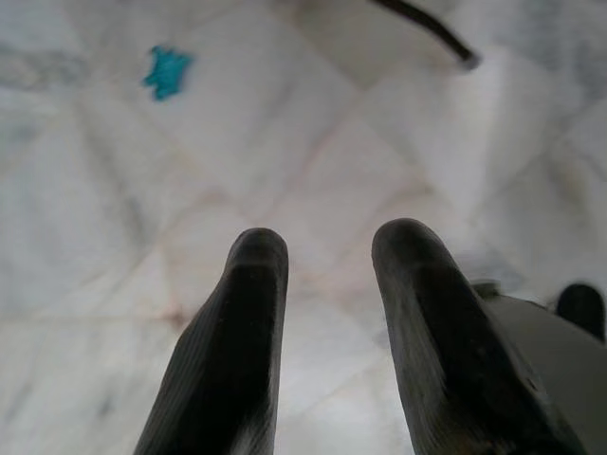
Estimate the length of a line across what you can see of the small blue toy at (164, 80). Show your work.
True span: about 10.5 cm
Endpoints: (160, 100), (173, 48)
Span in pixels = sqrt((173 - 160)^2 + (100 - 48)^2) = 54 px
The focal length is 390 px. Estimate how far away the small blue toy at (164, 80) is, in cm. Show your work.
Depth = focal length * true span / span in pixels = 390 * 10.5 / 54 = 75.8 cm
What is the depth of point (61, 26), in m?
0.80
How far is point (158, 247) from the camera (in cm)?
68.3
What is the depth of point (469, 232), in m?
0.63
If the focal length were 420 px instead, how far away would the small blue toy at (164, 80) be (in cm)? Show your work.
Depth = focal length * true span / span in pixels = 420 * 10.5 / 54 = 81.7 cm
